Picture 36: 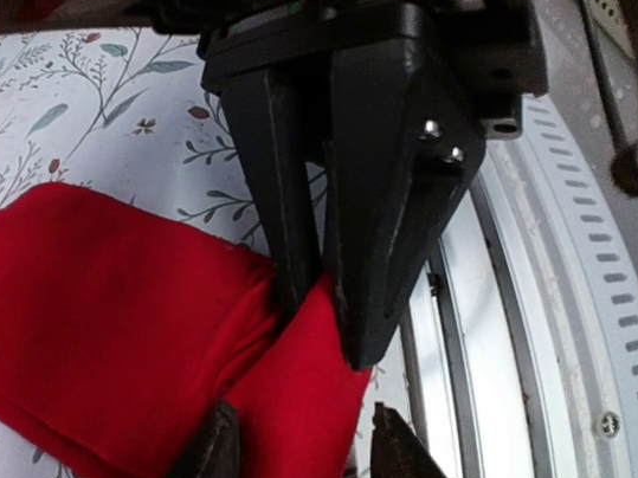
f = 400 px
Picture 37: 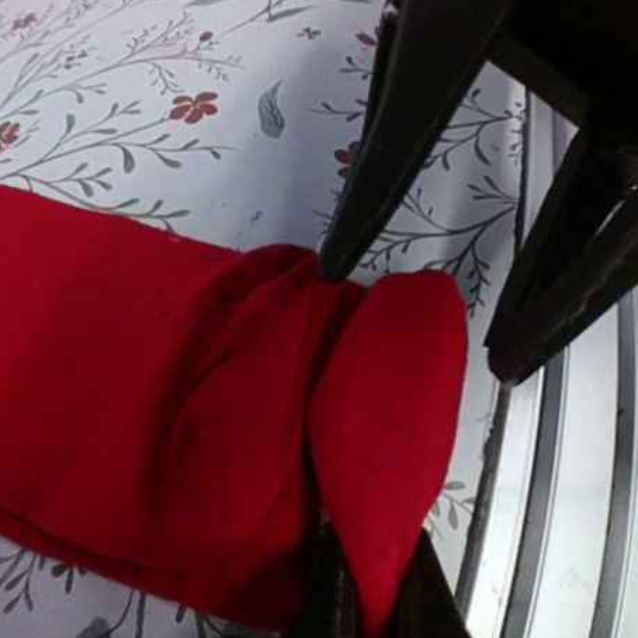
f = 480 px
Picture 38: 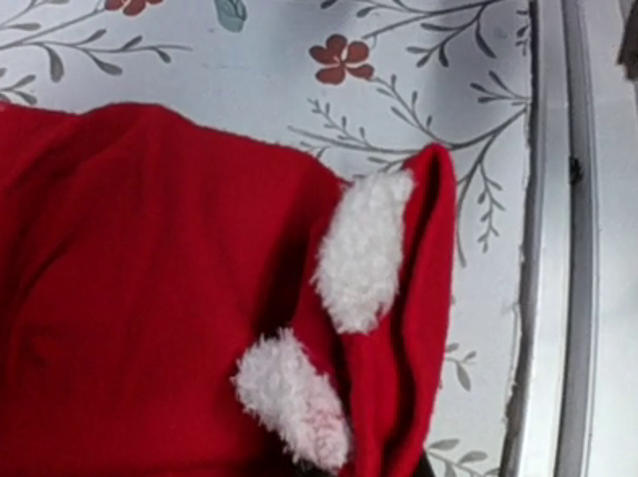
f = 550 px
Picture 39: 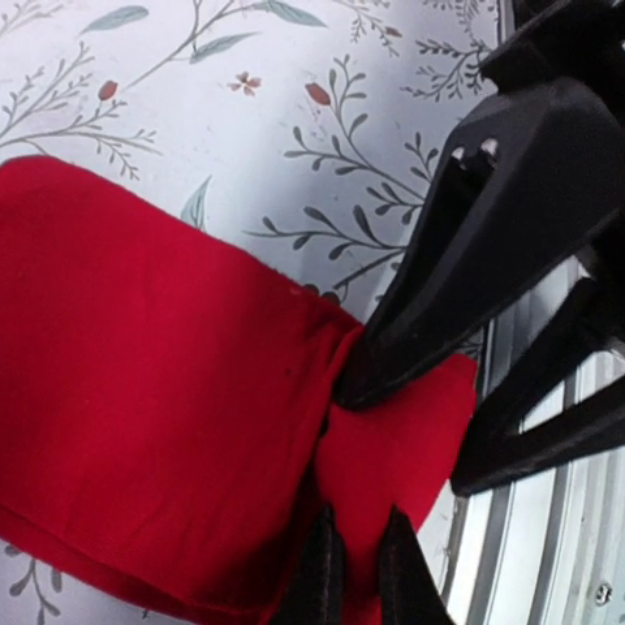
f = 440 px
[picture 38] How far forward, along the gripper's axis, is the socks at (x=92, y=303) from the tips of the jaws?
Measured along the approach axis, the fingertips are short of the socks at (x=92, y=303) by 0.6 cm.
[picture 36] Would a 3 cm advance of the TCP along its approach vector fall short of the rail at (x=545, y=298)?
Yes.
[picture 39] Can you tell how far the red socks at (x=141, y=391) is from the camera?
The distance between the lens and the red socks at (x=141, y=391) is 9.0 cm.
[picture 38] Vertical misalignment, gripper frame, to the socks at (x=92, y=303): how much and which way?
The gripper's vertical error to the socks at (x=92, y=303), expressed in its own frame, is 2.8 cm up.
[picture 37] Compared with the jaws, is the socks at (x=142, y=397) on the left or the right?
To bring the tool in line with the socks at (x=142, y=397), nudge it left.
